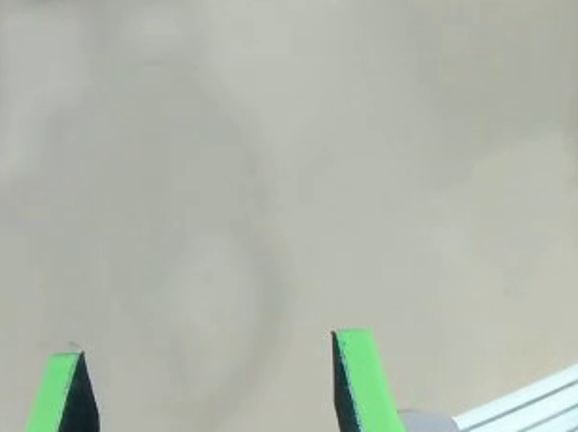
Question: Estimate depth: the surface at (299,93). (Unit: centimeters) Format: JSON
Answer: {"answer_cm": 37.8}

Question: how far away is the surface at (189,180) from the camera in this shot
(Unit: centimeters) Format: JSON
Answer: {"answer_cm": 37.4}

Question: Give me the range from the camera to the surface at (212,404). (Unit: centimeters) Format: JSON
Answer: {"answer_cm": 41.1}

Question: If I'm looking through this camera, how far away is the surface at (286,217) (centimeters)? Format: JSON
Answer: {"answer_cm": 39.3}

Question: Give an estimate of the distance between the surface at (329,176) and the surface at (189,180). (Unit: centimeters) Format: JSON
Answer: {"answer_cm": 8.0}

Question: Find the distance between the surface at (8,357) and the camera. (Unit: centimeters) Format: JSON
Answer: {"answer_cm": 37.3}

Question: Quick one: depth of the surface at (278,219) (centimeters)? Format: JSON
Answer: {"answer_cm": 39.2}

